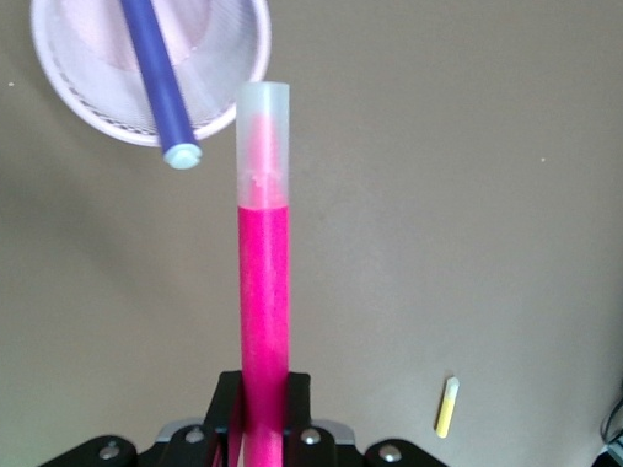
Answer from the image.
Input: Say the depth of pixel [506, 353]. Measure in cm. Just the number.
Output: 67.4
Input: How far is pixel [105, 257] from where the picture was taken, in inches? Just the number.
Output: 13.3
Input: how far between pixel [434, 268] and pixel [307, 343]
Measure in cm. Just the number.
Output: 15.2
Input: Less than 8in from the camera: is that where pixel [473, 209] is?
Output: No
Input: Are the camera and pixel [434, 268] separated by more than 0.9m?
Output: No
